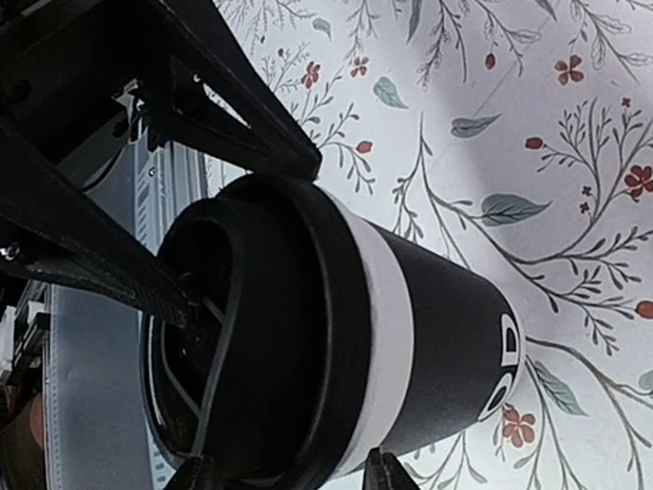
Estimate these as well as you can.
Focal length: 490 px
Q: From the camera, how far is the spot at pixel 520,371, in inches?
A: 6.9 inches.
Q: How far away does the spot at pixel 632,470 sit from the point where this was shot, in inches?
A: 5.4 inches.
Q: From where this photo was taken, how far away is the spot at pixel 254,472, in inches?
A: 3.8 inches.
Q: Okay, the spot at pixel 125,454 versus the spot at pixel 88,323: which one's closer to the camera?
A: The spot at pixel 125,454.
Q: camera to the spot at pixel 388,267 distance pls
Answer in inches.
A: 4.3 inches.
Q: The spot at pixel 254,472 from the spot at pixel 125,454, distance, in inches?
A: 15.8 inches.
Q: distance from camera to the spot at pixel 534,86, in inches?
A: 7.6 inches.
